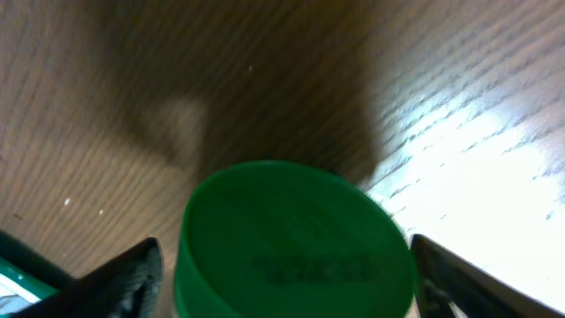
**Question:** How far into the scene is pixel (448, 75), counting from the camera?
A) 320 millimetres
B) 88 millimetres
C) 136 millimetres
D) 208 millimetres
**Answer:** B) 88 millimetres

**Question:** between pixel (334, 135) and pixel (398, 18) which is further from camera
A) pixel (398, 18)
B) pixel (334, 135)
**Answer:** B) pixel (334, 135)

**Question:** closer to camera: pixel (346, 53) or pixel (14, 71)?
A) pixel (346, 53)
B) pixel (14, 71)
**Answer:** A) pixel (346, 53)

